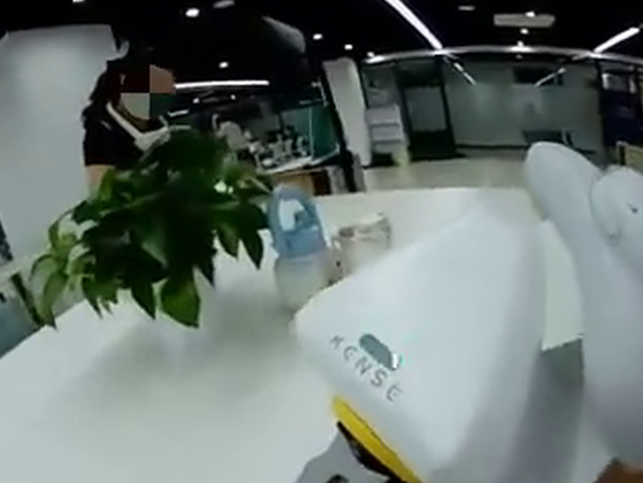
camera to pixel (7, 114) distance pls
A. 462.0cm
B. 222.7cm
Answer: B
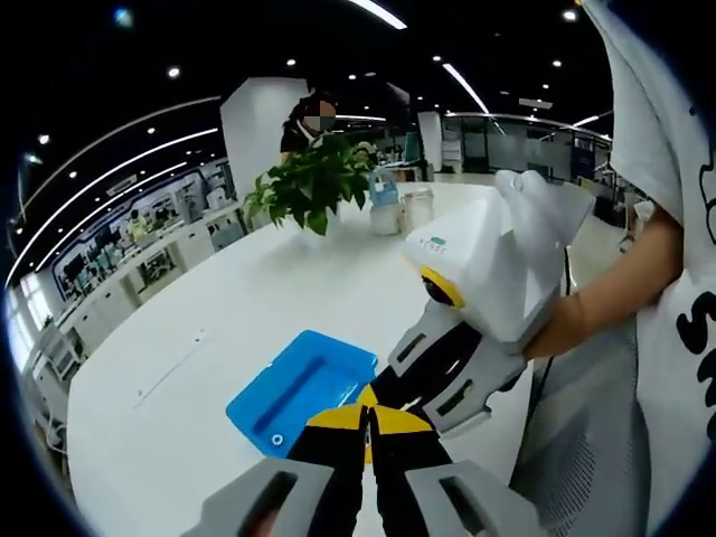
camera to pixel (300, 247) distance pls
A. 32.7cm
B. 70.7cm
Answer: B
